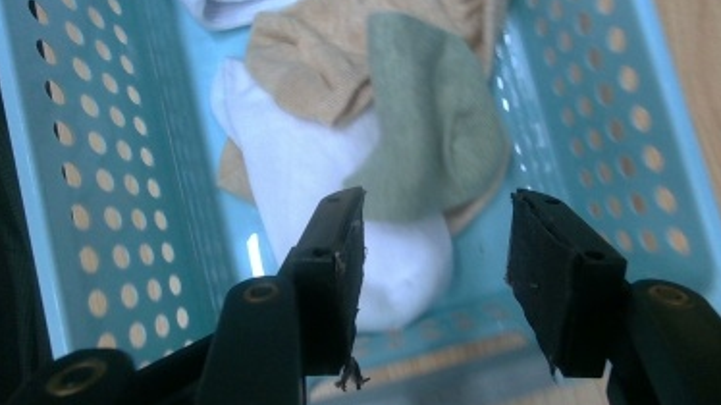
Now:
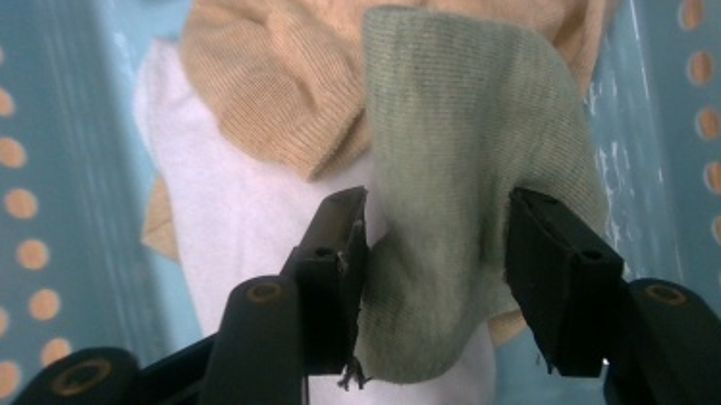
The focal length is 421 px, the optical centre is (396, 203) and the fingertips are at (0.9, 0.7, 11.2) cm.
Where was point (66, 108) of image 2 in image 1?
[164, 104]
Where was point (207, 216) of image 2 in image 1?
[266, 155]
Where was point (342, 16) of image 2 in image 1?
[342, 38]
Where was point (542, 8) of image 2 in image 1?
[460, 30]
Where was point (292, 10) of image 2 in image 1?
[313, 36]
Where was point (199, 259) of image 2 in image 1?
[262, 181]
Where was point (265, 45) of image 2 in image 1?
[297, 56]
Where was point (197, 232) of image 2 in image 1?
[260, 164]
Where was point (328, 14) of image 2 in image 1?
[334, 38]
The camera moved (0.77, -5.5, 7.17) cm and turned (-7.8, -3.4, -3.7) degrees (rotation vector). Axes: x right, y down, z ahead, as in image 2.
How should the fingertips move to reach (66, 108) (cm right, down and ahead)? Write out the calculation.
Match in image 1: (164, 104)
Lens distortion: small
With the camera's turn undone = (164, 104) rotated by (7.8, 3.4, 3.7) degrees = (195, 31)
Parallax in x = 195 − 66 = 129 px
Pixels from centre = 195 − 396 = -201 px
Depth = (focal length × move right − pixels from centre × move ahead) / parallax = (421 × 0.77 − (-201) × 7.17) / 129 = (324.17 − (-1441.17)) / 129 = 1765.34 / 129 = 13.7 cm
Right of the camera = (x − centre x) × depth / focal length = (66 − 396) × 13.7 / 421 = -10.7 cm
Down from the camera = (y − centre y) × depth / focal length = (108 − 203) × 13.7 / 421 = -3.1 cm
Offset = (right, down, depth) − fingertips = (-10.7, -3.1, 13.7) − (0.9, 0.7, 11.2) = (-11.6, -3.8, 2.5) cm
Would closing now pinch that exact spot? no
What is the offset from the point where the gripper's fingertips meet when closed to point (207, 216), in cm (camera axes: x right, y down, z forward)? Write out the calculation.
Match in image 1: (266, 155)
Lens distortion: small
With the camera's turn undone = (266, 155) rotated by (7.8, 3.4, 3.7) degrees = (295, 89)
Parallax in y = 89 − 216 = -127 px
Pixels from centre = 89 − 203 = -114 px
Depth = (focal length × move down − pixels from centre × move ahead) / parallax = (421 × (-5.5) − (-114) × 7.17) / (-127) = (-2315.5 − (-817.38)) / (-127) = -1498.12 / (-127) = 11.8 cm
Right of the camera = (x − centre x) × depth / focal length = (207 − 396) × 11.8 / 421 = -5.3 cm
Down from the camera = (y − centre y) × depth / focal length = (216 − 203) × 11.8 / 421 = 0.4 cm
Offset = (right, down, depth) − fingertips = (-5.3, 0.4, 11.8) − (0.9, 0.7, 11.2) = (-6.2, -0.3, 0.6) cm
Would closing now pinch that exact spot? no
